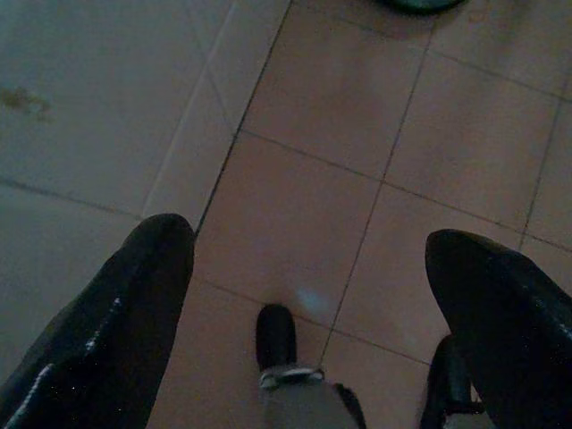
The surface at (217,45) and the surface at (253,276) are 0.38 m apart.
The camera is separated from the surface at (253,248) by 0.67 m.
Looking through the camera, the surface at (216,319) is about 0.65 m away.
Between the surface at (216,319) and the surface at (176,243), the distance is 0.60 m.
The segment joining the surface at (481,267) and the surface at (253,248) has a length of 0.61 m.
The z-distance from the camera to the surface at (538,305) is 0.06 m.
